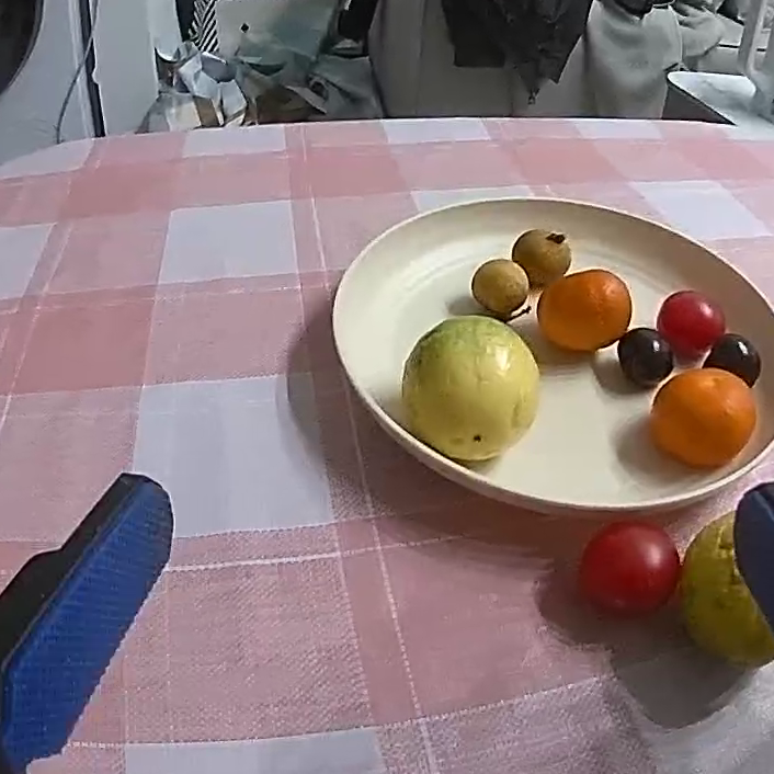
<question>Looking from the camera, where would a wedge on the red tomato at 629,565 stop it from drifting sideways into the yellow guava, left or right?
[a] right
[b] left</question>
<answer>[b] left</answer>
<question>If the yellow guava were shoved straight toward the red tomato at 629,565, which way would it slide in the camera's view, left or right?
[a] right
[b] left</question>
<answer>[a] right</answer>
